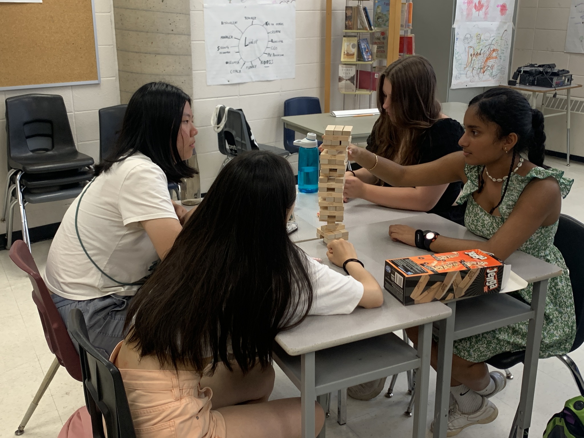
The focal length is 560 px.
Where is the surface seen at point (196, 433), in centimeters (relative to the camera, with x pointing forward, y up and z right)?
(131, -50, -22)

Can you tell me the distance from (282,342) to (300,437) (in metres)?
0.35

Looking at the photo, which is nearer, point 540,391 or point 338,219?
point 338,219

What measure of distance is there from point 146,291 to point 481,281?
2.83 ft

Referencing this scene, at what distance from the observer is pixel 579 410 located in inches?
59.2

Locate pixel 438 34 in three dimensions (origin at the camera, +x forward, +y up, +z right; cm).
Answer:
(537, 176, 140)

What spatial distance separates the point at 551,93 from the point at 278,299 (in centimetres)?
548

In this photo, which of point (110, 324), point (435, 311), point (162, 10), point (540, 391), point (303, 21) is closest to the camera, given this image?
point (435, 311)

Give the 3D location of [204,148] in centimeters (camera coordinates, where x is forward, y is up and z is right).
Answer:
(454, 57, -70)

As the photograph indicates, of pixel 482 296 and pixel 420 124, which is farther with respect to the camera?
pixel 420 124

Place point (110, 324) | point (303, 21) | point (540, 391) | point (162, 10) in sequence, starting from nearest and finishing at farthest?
point (110, 324), point (540, 391), point (162, 10), point (303, 21)

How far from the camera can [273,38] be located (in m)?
4.58

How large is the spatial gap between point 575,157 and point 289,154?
326 centimetres

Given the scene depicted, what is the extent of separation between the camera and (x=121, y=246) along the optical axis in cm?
177

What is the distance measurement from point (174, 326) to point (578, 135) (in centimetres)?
552

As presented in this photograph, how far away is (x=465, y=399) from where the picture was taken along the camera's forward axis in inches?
77.0

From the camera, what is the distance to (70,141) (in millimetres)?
3717

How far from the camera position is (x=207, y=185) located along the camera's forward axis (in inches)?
183

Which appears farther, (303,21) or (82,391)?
(303,21)

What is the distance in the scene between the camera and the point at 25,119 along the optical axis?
3.54 meters

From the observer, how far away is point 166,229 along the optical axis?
1.68 metres

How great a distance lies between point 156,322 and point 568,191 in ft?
4.30

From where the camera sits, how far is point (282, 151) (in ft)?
14.6
